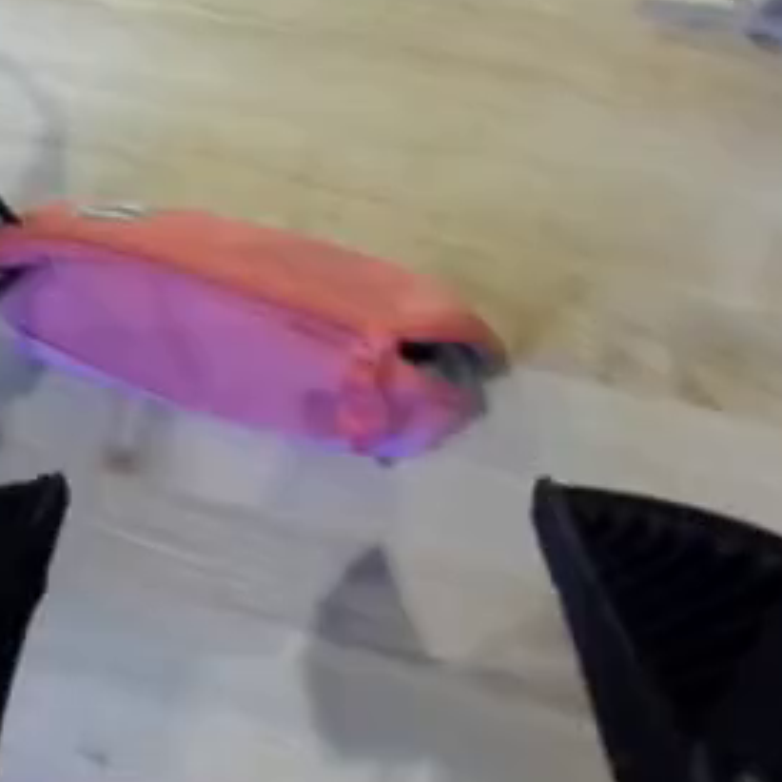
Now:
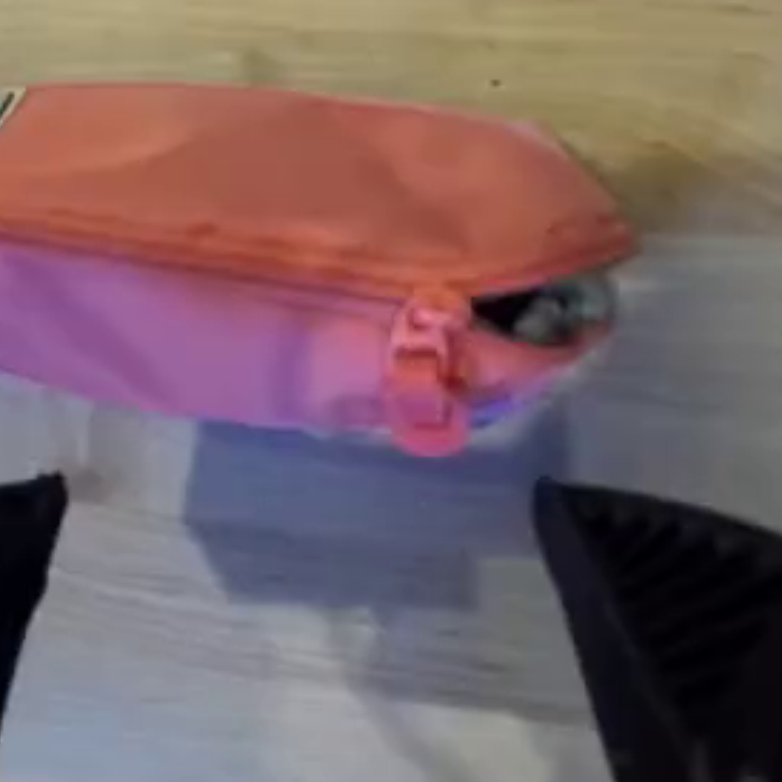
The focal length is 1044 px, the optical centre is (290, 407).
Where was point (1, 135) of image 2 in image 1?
[144, 223]
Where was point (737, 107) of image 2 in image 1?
[572, 304]
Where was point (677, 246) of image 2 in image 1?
[528, 376]
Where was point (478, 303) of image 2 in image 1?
[405, 345]
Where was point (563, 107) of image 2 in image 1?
[474, 285]
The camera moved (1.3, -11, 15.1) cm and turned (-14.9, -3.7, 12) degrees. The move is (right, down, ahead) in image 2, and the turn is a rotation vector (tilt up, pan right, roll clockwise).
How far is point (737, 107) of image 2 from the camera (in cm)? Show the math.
Match in image 1: (572, 304)
Lens distortion: small
Corrected for the turn = (572, 304) rotated by (14.9, 3.7, -12) degrees = (608, -58)
Disparity in y = -58 − 107 = -165 px
Pixels from centre = -58 − 407 = -465 px
Depth = (focal length × move down − pixels from centre × move ahead) / disparity = (1044 × (-11) − (-465) × 15.1) / (-165) = (-11484 − (-7021.5)) / (-165) = -4462.5 / (-165) = 27.0 cm
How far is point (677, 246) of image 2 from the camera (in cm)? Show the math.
Match in image 1: (528, 376)
Lens distortion: small
Corrected for the turn = (528, 376) rotated by (14.9, 3.7, -12) degrees = (572, 34)
Disparity in y = 34 − 246 = -212 px
Pixels from centre = 34 − 407 = -373 px
Depth = (focal length × move down − pixels from centre × move ahead) / disparity = (1044 × (-11) − (-373) × 15.1) / (-212) = (-11484 − (-5632.3)) / (-212) = -5851.7 / (-212) = 27.6 cm
